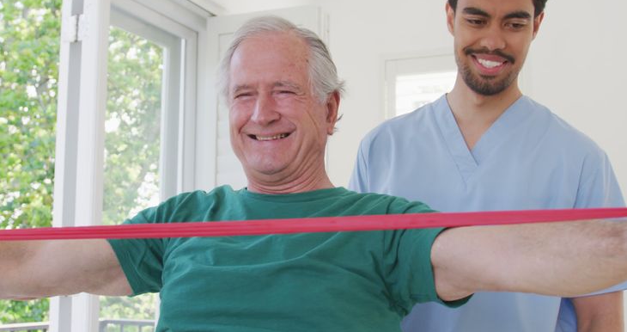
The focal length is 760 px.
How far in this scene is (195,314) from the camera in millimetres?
1142

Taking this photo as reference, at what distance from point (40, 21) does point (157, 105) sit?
5.72 meters

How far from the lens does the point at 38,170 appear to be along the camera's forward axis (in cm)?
834

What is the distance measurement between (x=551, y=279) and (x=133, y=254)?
2.31 feet

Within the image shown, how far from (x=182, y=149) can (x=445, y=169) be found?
2.20 m

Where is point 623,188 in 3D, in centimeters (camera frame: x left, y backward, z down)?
(-159, -401, 12)

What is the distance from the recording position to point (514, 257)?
93 cm

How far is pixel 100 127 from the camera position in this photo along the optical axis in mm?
2803

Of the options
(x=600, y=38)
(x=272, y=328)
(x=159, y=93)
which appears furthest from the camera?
(x=600, y=38)

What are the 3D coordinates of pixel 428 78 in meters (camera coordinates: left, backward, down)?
(-0.66, -4.43, -0.50)

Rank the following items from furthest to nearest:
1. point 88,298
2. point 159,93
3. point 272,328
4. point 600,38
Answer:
point 600,38 > point 159,93 > point 88,298 > point 272,328

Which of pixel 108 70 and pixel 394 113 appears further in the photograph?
pixel 394 113

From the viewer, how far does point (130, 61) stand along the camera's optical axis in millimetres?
3178

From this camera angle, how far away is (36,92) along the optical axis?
27.4 feet

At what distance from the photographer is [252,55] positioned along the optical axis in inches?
52.6

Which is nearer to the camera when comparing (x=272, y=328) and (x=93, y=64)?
(x=272, y=328)

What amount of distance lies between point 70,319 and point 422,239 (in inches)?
81.9

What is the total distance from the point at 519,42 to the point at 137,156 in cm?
208

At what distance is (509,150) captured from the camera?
150cm

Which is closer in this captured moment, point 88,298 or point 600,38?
point 88,298

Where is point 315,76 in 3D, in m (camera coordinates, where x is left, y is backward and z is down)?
(0.00, -1.37, -0.16)

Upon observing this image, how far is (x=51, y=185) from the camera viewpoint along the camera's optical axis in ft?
27.4

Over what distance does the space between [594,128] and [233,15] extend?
2.02 metres
